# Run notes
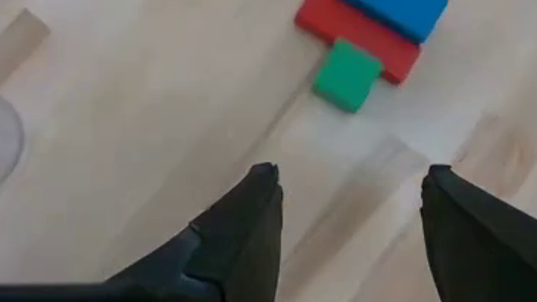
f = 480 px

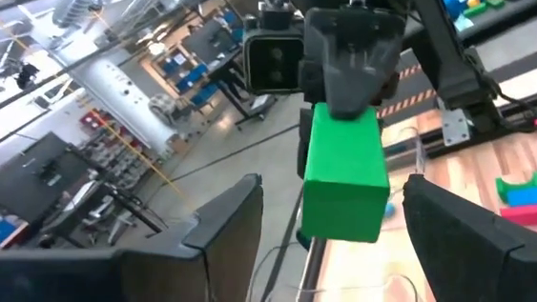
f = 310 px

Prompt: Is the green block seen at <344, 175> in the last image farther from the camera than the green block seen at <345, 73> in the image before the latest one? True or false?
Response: false

